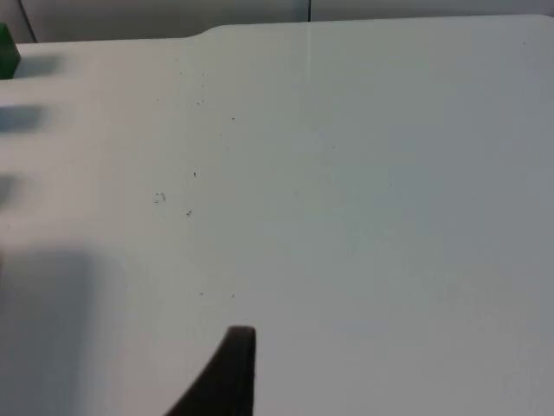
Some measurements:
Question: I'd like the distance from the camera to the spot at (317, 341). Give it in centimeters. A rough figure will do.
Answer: 41 cm

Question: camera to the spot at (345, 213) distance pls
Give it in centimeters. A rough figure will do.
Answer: 50 cm

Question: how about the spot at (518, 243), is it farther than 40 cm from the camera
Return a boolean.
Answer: true

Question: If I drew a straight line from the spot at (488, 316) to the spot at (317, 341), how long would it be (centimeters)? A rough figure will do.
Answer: 14 cm

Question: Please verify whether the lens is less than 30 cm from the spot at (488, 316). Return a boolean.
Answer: false

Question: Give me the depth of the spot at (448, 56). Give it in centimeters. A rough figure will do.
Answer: 68 cm

